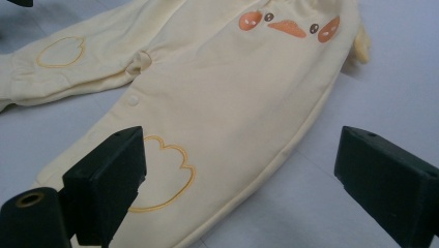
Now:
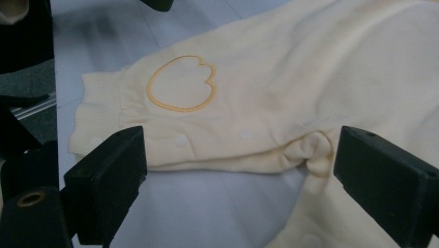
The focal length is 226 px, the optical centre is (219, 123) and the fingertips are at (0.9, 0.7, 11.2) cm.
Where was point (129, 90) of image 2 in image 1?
[19, 60]
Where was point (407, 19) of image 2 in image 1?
out of view
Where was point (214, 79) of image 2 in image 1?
[84, 44]
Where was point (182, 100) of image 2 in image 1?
[62, 60]
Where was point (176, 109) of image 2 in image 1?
[59, 66]
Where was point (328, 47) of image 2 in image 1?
[158, 14]
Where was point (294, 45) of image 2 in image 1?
[137, 17]
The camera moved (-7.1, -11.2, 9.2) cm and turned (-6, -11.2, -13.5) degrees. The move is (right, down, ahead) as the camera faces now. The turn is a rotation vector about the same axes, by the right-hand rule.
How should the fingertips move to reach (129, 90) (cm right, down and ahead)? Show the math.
In image 1: (19, 60)
Lens distortion: small
With the camera's turn undone = (19, 60) rotated by (6, 11.2, 13.5) degrees = (100, 7)
Disparity in y = 7 - 90 = -83 px
Pixels from centre = 7 - 123 = -116 px
Depth = (focal length · move down - pixels from centre · move ahead) / disparity = (226 · (-11.2) - (-116) · 9.2) / (-83) = (-2531.2 - (-1067.2)) / (-83) = -1464 / (-83) = 17.6 cm
Right of the camera = (x - centre x) · depth / focal length = (129 - 219) · 17.6 / 226 = -7.0 cm
Down from the camera = (y - centre y) · depth / focal length = (90 - 123) · 17.6 / 226 = -2.6 cm
Offset = (right, down, depth) - fingertips = (-7.0, -2.6, 17.6) - (0.9, 0.7, 11.2) = (-7.9, -3.3, 6.4) cm
Between the fingers? no
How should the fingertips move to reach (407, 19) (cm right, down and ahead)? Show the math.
In image 1: out of view, so can't triangulate
Depth ≈ 17.7 cm
Right of the camera ≈ 14.9 cm
Down from the camera ≈ -8.3 cm
Offset = (right, down, depth) - fingertips = (14.9, -8.3, 17.7) - (0.9, 0.7, 11.2) = (14.0, -9.0, 6.5) cm
Between the fingers? no
